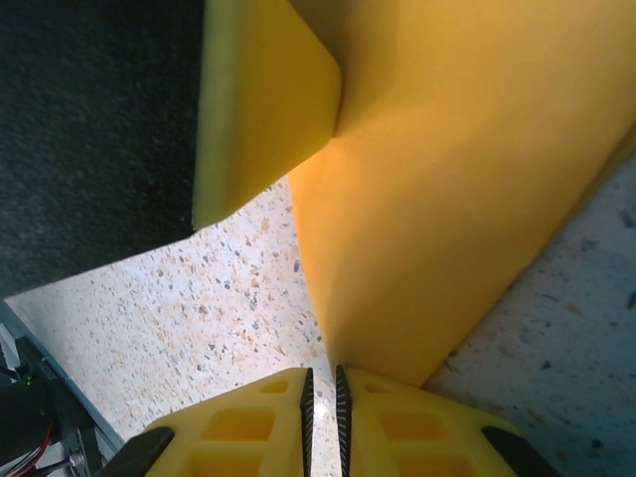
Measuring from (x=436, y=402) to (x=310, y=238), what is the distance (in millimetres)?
43

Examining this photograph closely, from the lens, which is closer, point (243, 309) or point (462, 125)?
point (462, 125)

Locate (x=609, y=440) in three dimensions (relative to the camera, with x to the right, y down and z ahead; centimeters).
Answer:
(4.4, 3.0, 5.9)

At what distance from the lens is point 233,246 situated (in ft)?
0.376

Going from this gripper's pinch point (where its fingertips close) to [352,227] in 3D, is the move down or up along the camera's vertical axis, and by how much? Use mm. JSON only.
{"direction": "up", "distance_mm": 38}

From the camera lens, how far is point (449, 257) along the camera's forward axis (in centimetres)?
6.9

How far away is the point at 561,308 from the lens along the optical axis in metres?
0.059

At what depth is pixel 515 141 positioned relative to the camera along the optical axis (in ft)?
0.190

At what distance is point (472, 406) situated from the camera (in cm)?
7.4

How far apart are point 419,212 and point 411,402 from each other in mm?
35

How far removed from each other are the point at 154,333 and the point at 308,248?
11.3cm

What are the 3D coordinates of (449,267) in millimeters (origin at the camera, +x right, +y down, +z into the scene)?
(23, 5, 69)

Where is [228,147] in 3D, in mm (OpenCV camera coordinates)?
(-12, -12, 50)

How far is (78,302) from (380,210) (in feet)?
0.795

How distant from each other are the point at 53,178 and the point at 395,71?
0.178ft

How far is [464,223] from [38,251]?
0.202 ft

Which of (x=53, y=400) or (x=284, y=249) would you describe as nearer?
(x=284, y=249)

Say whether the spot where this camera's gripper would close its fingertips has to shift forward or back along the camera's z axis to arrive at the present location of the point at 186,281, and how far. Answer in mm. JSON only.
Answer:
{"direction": "forward", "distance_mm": 47}

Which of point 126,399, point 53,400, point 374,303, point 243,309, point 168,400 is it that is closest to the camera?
point 374,303

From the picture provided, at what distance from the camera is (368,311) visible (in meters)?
0.084

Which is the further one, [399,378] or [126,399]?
[126,399]

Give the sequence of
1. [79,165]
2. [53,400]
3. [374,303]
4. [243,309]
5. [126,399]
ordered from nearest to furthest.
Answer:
[79,165] < [374,303] < [243,309] < [126,399] < [53,400]

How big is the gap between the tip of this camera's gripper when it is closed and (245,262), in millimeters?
41

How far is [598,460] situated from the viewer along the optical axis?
0.061m

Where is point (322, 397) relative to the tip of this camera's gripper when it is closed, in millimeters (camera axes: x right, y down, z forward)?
(-1, 6, 10)

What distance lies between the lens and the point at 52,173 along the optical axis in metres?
0.043

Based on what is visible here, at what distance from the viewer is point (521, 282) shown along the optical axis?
6.3cm
